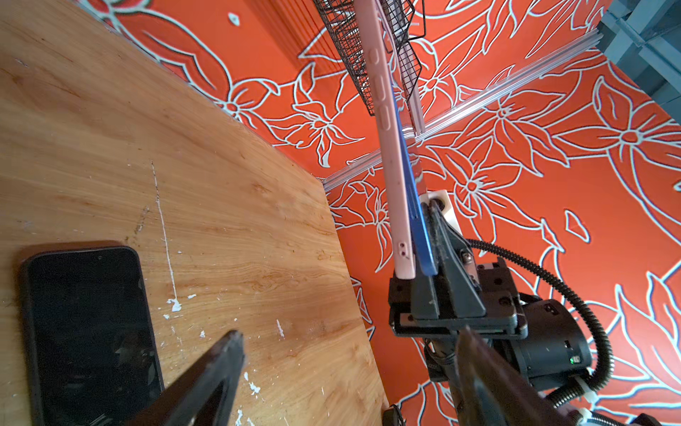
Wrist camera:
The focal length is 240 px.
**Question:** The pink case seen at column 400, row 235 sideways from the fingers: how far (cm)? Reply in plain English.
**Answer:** For the fingers to line up with the pink case seen at column 400, row 235, the hand should shift 3.1 cm right.

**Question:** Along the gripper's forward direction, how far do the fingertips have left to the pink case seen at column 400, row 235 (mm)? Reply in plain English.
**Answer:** Looking down the gripper's axis, the fingertips are behind the pink case seen at column 400, row 235 by 48 mm.

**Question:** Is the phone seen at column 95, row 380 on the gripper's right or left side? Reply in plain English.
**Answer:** Measured against the claw, the phone seen at column 95, row 380 lies left.

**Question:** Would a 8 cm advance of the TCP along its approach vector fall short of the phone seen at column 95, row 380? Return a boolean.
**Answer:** false

